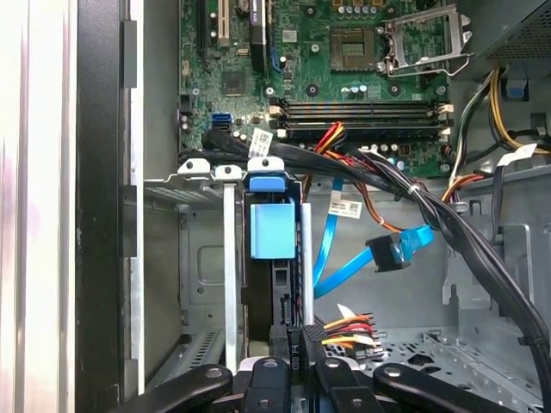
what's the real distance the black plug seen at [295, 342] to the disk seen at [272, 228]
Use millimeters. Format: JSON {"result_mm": 54}
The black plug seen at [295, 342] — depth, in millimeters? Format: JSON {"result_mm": 158}
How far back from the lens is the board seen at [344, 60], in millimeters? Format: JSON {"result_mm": 311}
